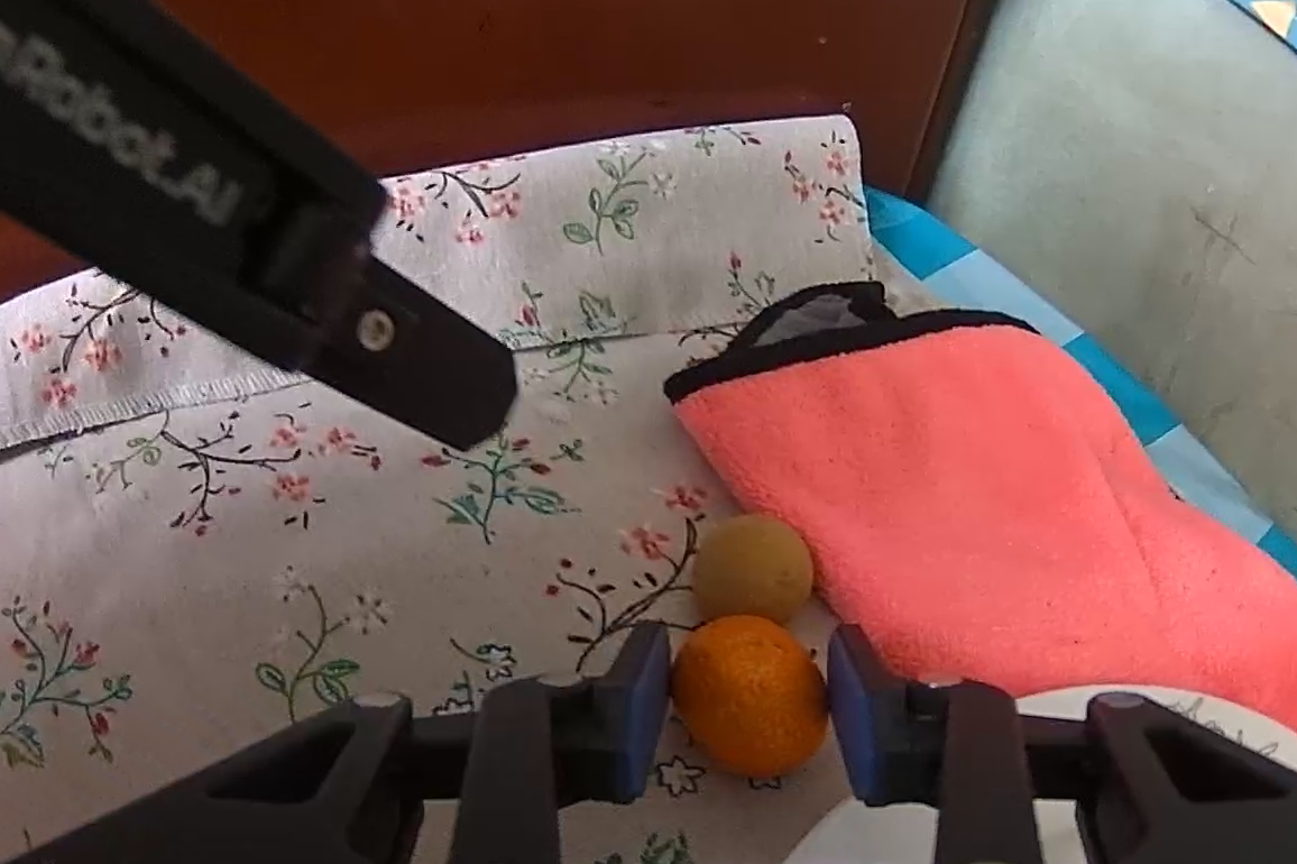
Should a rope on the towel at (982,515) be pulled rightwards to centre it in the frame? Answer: no
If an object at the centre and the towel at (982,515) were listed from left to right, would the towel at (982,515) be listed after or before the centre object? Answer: after
